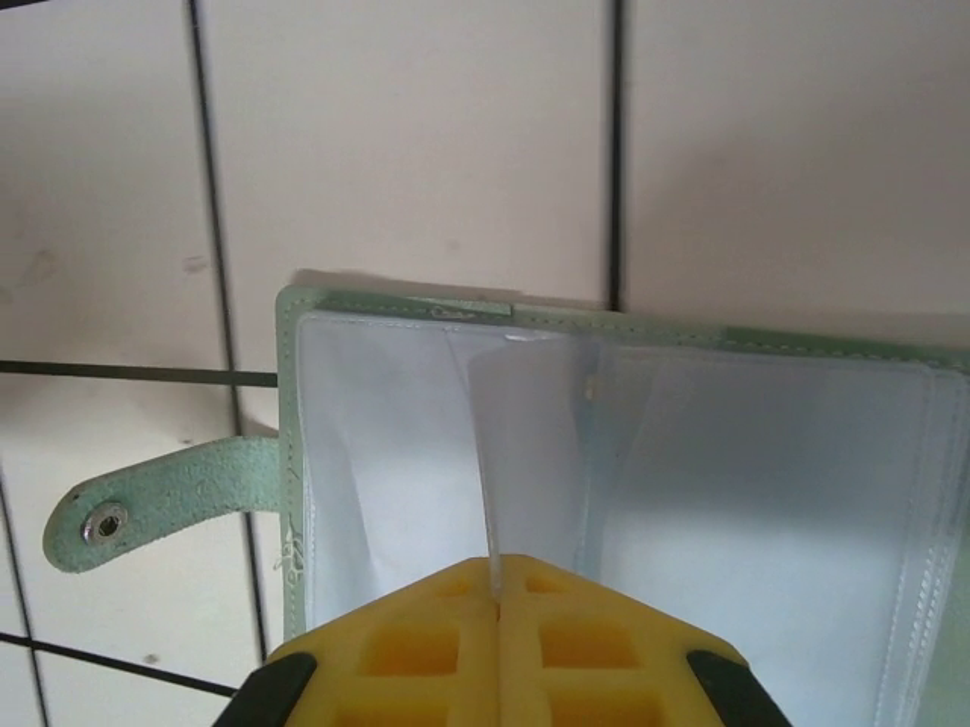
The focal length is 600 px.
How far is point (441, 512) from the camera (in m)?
0.143
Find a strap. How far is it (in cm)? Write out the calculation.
Position in the image: (118, 511)
Edge pixels: (150, 461), (172, 532)
Span in the image = sqrt((172 - 150)^2 + (532 - 461)^2) = 74 px
Actual span ≈ 1.9 cm
Distance from the camera = focal length * actual span / span in the image = 600 * 1.9 / 74 = 15.4 cm
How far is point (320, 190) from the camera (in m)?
0.141
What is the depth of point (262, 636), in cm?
17.5
